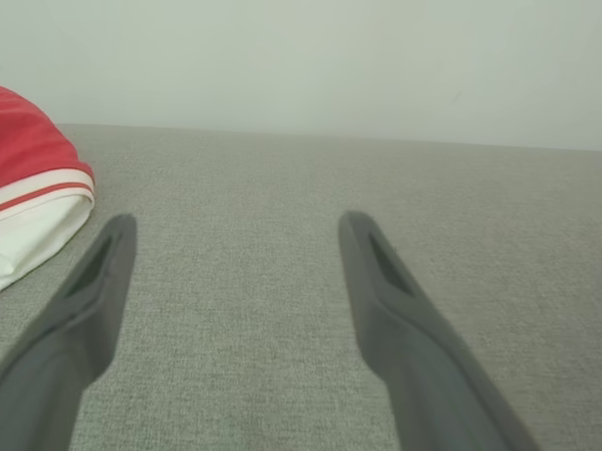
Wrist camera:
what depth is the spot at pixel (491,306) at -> Its depth is about 29 cm.
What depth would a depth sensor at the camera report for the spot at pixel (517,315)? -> Estimated at 28 cm.
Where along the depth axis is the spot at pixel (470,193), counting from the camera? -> Its depth is about 39 cm.
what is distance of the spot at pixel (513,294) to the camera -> Roughly 30 cm from the viewpoint.
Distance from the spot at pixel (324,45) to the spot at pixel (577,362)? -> Roughly 46 cm.
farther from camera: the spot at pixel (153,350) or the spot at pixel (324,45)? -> The spot at pixel (324,45), it's more distant.
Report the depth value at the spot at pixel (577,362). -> Around 26 cm.
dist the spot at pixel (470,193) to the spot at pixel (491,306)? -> Straight line: 13 cm.
